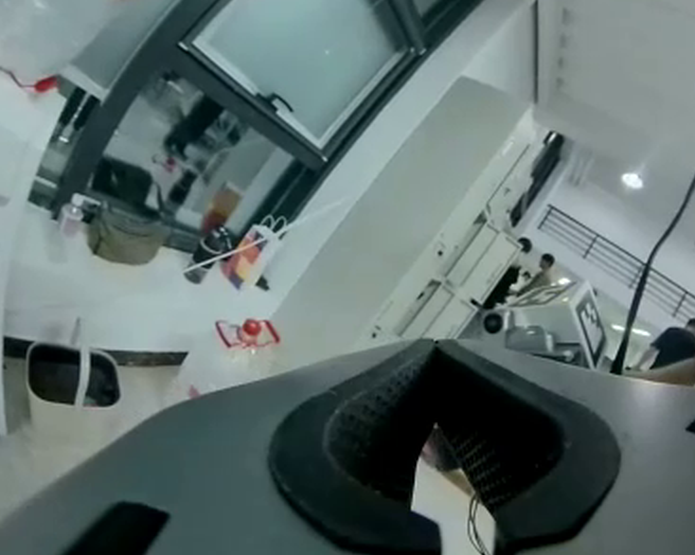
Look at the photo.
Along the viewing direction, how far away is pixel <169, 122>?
1.06 m
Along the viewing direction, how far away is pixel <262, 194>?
1.66 m
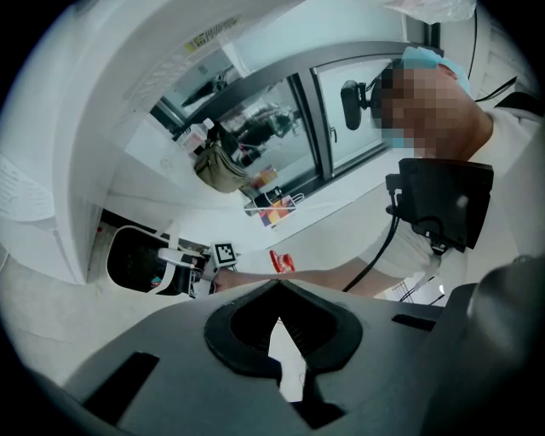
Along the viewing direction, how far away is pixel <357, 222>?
0.93 m
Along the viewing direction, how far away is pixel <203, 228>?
0.61 m
